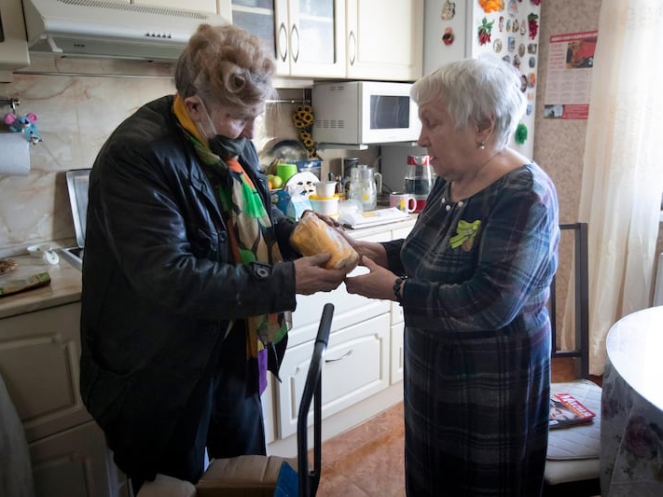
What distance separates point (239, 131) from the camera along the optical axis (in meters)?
1.13

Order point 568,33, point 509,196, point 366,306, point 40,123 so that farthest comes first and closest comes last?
1. point 568,33
2. point 366,306
3. point 40,123
4. point 509,196

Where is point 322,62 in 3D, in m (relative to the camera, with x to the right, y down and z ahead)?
(-0.04, -0.80, 2.21)

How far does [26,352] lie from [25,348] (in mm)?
11

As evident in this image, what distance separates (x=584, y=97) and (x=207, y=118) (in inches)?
88.6

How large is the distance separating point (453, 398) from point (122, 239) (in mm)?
768

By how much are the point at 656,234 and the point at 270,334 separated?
202 cm

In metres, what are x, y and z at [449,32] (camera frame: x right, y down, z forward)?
(0.56, -1.03, 2.44)

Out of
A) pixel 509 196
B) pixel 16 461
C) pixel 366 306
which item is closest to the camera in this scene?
pixel 509 196

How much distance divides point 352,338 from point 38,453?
1195mm

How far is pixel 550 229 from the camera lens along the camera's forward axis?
1015 millimetres

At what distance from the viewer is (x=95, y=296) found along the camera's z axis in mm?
1125

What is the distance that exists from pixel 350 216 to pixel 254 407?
1005 millimetres

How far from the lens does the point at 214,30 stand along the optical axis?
1045 millimetres

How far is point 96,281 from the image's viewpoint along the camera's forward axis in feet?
3.67

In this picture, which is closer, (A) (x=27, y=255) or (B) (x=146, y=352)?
(B) (x=146, y=352)

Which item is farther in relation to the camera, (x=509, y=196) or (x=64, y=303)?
(x=64, y=303)

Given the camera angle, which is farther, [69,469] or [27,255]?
[27,255]

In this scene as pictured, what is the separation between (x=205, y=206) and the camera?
3.60 ft

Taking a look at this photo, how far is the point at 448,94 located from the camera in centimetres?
106

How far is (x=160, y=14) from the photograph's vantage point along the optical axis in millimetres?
1663

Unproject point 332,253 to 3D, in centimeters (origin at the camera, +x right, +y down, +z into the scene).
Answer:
(0, 1, 124)

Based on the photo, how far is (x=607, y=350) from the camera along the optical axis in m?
1.26
